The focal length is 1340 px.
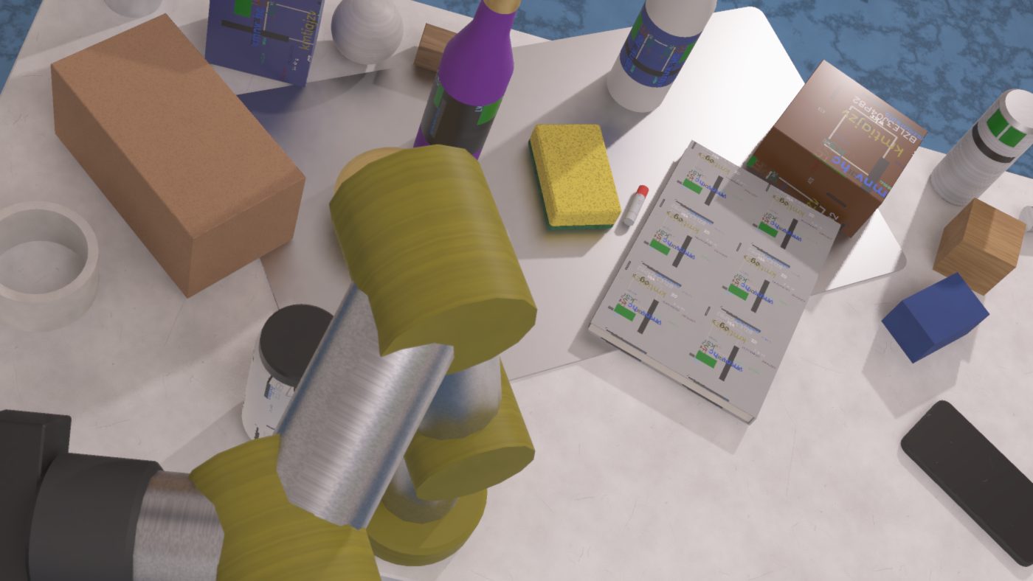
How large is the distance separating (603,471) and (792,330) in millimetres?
233

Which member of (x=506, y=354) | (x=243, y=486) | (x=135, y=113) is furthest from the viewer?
(x=506, y=354)

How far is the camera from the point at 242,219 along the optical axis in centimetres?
104.2

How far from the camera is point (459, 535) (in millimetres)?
1015

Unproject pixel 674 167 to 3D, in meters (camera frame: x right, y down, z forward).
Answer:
(0.153, -0.119, 1.289)

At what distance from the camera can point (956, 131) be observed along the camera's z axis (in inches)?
93.77

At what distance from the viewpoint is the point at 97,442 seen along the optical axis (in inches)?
39.98

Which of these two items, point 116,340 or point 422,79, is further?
point 422,79

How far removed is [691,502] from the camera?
111.9 cm

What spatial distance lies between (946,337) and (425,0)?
1248 mm

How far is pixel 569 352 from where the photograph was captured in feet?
3.795

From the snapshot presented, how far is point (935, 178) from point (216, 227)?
73.8 cm

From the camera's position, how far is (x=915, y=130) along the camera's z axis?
1.304 meters

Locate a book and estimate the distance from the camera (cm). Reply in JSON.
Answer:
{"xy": [716, 282], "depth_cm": 121.5}

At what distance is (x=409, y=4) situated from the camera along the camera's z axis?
1.308m

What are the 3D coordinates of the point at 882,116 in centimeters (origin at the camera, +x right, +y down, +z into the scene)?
(35.6, -17.0, 130.2)

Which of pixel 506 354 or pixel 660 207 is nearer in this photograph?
pixel 506 354

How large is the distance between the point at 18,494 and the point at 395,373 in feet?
0.653
